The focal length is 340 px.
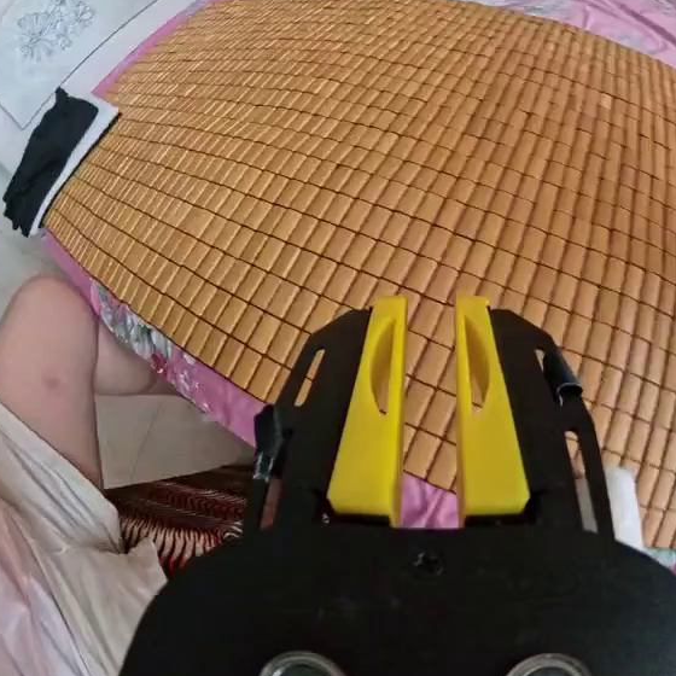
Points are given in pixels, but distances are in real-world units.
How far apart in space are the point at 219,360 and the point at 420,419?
237 millimetres

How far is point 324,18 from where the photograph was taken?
568 mm

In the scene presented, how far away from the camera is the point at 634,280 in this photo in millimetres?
278

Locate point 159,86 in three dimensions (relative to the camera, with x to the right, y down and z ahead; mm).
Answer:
(-479, -579, 648)

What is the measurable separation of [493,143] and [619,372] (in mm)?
337

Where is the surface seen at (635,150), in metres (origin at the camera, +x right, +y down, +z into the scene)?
(0.416, -0.269, 0.308)

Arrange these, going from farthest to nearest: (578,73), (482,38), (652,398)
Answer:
(482,38), (578,73), (652,398)

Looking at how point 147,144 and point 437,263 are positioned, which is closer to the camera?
point 437,263

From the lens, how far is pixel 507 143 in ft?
1.21

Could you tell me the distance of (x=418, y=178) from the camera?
38.7 centimetres

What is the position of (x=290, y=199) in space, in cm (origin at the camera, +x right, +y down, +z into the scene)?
(-6.8, -17.7, 42.6)

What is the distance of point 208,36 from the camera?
0.68 m

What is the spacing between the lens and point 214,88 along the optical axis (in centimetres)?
57.0

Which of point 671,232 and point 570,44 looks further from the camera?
point 570,44

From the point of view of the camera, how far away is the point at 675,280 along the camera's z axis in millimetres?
261

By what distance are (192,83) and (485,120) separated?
63.8cm

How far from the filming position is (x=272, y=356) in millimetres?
376

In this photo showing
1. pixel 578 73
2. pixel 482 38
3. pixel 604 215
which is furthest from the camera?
pixel 482 38

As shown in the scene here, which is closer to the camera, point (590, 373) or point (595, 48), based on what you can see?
point (590, 373)

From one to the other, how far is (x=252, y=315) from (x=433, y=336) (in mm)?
207

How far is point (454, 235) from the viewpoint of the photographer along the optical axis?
13.98 inches

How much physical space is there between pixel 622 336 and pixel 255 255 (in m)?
0.44

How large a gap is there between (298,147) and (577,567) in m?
0.53
